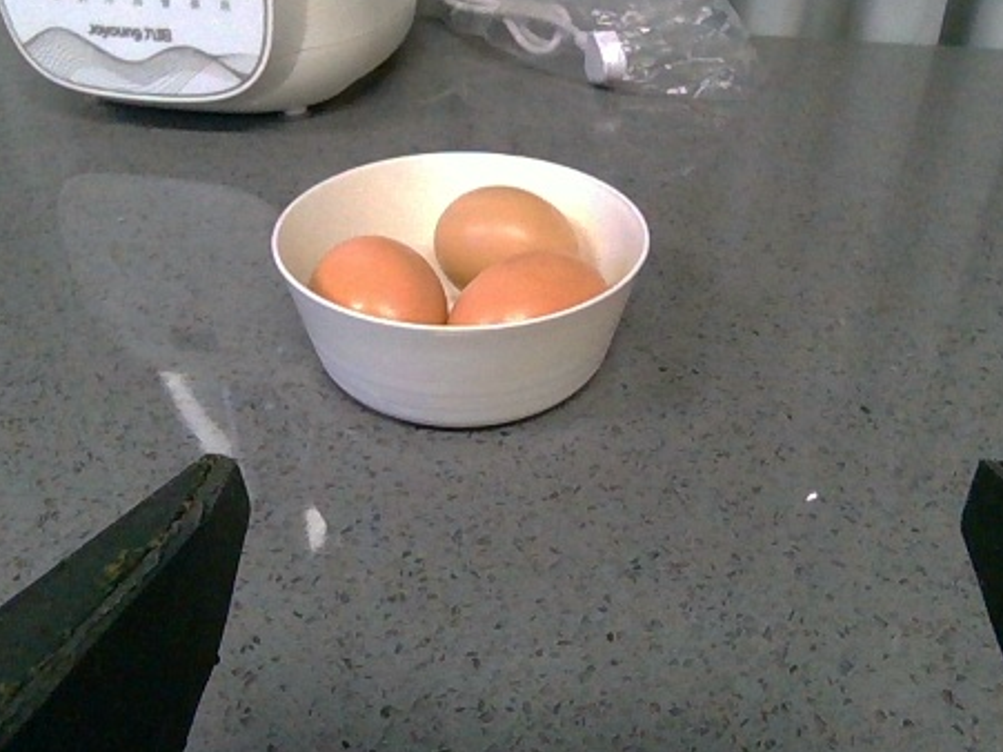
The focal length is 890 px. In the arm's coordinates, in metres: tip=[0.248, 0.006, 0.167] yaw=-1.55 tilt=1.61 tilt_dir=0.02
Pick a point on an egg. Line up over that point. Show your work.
Egg: pixel (374, 274)
Spot straight below the gripper: below the image
Error right in the image ~ -0.053 m
Error up in the image ~ 0.163 m
Image right, in the arm's axes = (cos(yaw), sin(yaw)) = (cos(-1.55), sin(-1.55)) = (0.021, -1.000)
Image up, in the arm's axes = (-sin(yaw), cos(yaw)) = (1.000, 0.021)
Move = error right * image right + error up * image up = -0.053 * (0.021, -1.000) + 0.163 * (1.000, 0.021) = (0.162, 0.056) m
New position = tip + move = (0.248, 0.006) + (0.162, 0.056) = (0.410, 0.062) m
Distance to move = sqrt(0.162**2 + 0.056**2) = 0.171 m
Lined up to begin with (within 0.02 m)? 0.171 >= 0.02, so no
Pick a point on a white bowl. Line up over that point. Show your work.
White bowl: pixel (434, 374)
Spot straight below the gripper: below the image
Error right in the image ~ -0.033 m
Error up in the image ~ 0.132 m
Image right, in the arm's axes = (cos(yaw), sin(yaw)) = (cos(-1.55), sin(-1.55)) = (0.021, -1.000)
Image up, in the arm's axes = (-sin(yaw), cos(yaw)) = (1.000, 0.021)
Move = error right * image right + error up * image up = -0.033 * (0.021, -1.000) + 0.132 * (1.000, 0.021) = (0.131, 0.036) m
New position = tip + move = (0.248, 0.006) + (0.131, 0.036) = (0.379, 0.042) m
Distance to move = sqrt(0.131**2 + 0.036**2) = 0.136 m
Lined up to begin with (within 0.02 m)? 0.136 >= 0.02, so no
